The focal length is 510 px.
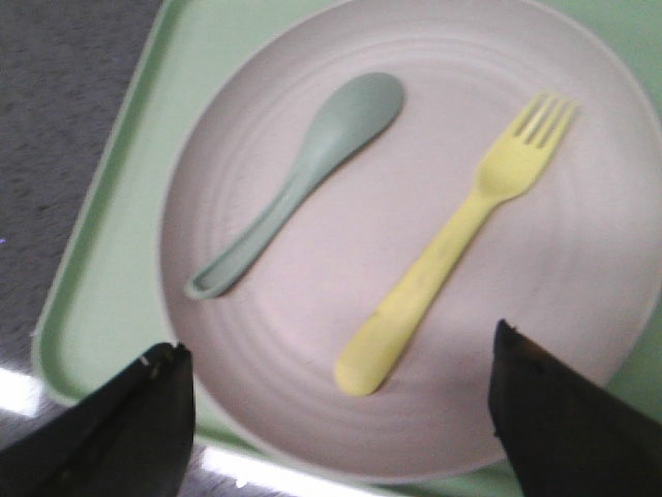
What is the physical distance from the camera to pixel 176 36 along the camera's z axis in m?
0.326

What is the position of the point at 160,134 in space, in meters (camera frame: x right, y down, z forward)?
(-0.100, -0.061, 0.307)

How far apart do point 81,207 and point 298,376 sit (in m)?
0.173

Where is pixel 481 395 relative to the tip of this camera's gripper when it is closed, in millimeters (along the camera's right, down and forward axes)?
(60, 33, 94)

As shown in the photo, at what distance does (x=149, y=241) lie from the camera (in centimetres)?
28.6

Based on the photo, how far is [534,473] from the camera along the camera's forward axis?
3.73 inches

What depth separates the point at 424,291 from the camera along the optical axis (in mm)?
228

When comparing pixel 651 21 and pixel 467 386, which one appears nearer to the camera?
pixel 467 386

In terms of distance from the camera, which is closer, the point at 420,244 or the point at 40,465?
the point at 40,465

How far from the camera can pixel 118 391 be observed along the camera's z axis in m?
0.090

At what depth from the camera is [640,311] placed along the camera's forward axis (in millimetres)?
189

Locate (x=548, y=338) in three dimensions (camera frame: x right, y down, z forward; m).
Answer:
(0.092, 0.042, 0.214)

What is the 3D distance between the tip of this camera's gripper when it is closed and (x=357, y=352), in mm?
115

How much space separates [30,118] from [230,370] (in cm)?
23.7

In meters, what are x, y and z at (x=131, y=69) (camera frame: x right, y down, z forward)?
(-0.127, -0.108, 0.334)

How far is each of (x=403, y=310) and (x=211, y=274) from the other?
0.313ft

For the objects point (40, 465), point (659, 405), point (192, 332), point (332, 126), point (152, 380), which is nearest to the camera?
point (40, 465)

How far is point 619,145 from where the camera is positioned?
0.713 ft

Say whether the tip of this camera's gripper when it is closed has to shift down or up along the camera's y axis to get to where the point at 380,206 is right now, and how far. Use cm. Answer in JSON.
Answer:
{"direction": "up", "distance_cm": 4.7}

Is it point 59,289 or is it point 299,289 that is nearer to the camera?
point 299,289

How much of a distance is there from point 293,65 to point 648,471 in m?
0.248

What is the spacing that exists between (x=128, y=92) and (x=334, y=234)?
0.163m

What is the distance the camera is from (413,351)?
0.229 m

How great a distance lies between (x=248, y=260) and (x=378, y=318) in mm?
71

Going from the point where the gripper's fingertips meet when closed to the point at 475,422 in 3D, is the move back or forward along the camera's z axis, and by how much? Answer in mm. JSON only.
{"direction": "forward", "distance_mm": 84}

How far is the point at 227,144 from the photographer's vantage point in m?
0.272

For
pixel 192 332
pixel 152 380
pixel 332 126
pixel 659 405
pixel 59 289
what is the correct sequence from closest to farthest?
pixel 152 380
pixel 659 405
pixel 192 332
pixel 332 126
pixel 59 289
